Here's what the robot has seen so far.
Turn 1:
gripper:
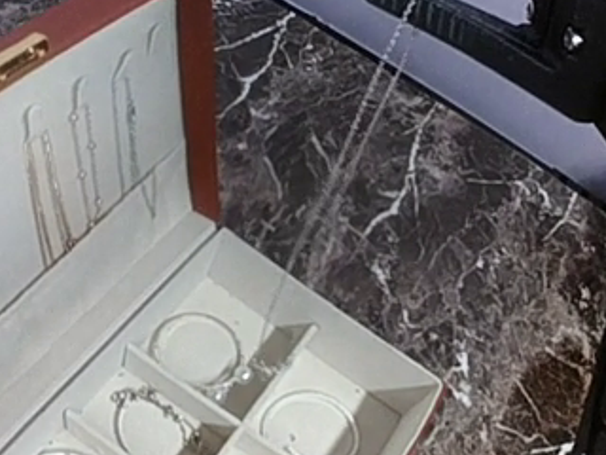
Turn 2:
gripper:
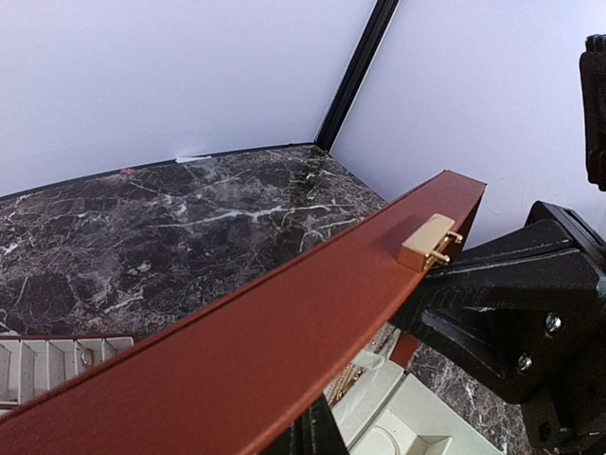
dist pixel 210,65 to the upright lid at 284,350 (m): 0.470
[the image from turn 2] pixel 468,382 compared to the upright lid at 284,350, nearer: upright lid at 284,350
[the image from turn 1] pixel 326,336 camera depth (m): 0.404
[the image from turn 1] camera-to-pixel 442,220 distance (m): 0.539
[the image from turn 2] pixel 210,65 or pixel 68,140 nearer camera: pixel 68,140
